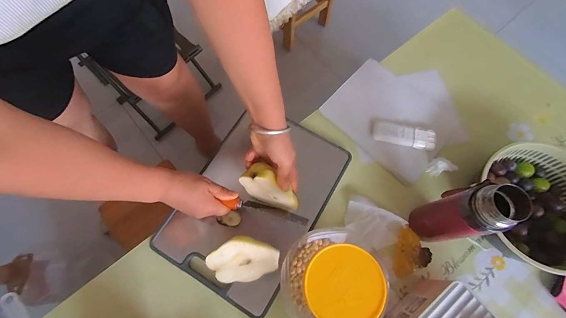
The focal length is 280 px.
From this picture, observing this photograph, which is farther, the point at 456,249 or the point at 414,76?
the point at 414,76

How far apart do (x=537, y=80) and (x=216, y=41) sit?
0.756 m

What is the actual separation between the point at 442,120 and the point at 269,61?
0.445 metres

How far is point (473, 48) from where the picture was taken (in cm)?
72.6

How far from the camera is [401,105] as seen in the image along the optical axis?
2.141 ft

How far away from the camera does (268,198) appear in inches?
20.01

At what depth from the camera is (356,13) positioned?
1.849 metres

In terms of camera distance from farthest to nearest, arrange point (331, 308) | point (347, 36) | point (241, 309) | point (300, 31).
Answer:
1. point (347, 36)
2. point (300, 31)
3. point (241, 309)
4. point (331, 308)

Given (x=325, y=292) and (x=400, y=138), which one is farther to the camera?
(x=400, y=138)

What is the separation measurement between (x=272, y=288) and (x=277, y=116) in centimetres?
30.2

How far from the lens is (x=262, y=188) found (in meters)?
0.478

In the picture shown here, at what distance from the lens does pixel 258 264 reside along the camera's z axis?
18.22 inches

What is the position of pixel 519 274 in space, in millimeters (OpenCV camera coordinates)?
(436, 214, 526)

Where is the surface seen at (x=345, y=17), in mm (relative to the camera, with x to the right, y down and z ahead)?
(408, -922, 1852)

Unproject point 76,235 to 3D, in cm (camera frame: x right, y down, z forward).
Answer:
(-70.4, 26.2, 97.0)

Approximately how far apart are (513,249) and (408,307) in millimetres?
200

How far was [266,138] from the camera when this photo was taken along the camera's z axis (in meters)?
0.430

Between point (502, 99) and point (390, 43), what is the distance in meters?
1.125

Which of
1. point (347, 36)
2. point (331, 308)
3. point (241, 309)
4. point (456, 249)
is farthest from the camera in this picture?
point (347, 36)

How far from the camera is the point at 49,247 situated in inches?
36.27

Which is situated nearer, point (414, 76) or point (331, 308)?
point (331, 308)

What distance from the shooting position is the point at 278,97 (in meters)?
0.410

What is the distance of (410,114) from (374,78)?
0.382 ft
